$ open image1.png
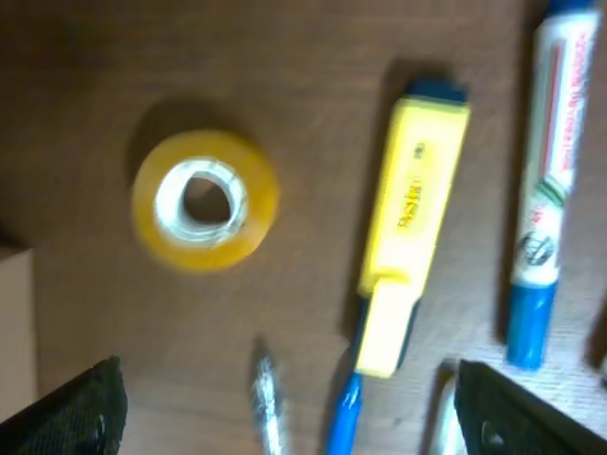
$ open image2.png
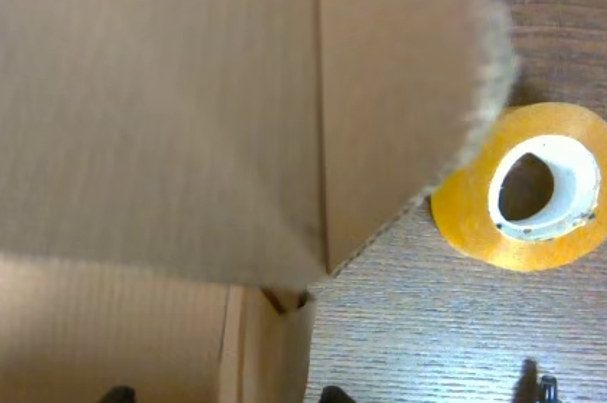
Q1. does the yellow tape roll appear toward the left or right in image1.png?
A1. left

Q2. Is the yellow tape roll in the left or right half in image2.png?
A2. right

